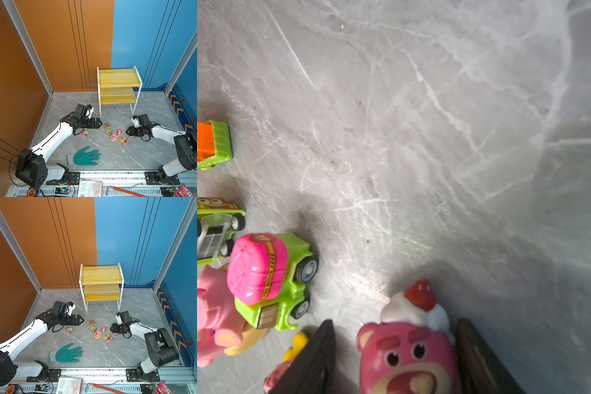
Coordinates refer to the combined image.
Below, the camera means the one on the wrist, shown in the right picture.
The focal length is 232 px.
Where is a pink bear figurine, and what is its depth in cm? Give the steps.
Pixel: (407, 363)
Endpoints: (361, 358), (453, 343)
Apparent span = √((453 - 361)² + (358 - 343)²) = 93 px
Actual span ≈ 3.5 cm
Depth = focal length · actual span / apparent span = 232 · 3.5 / 93 = 8.7 cm
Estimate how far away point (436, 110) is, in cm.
9.7
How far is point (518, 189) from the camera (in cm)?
8.5
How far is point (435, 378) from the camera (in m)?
0.078
